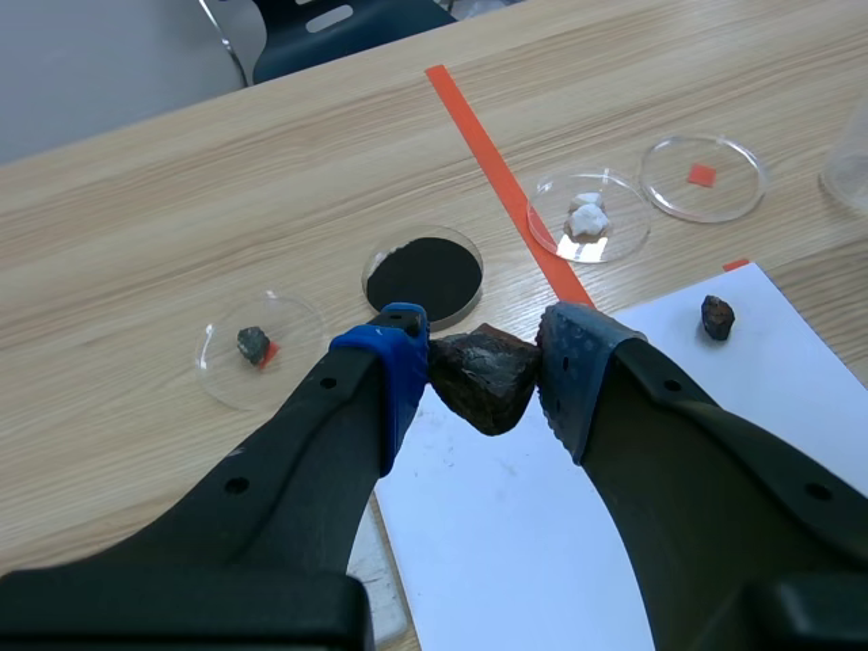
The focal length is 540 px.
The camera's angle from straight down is 32 degrees.
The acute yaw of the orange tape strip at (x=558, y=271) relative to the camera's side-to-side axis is 71 degrees.
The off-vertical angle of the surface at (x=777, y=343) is 90 degrees.
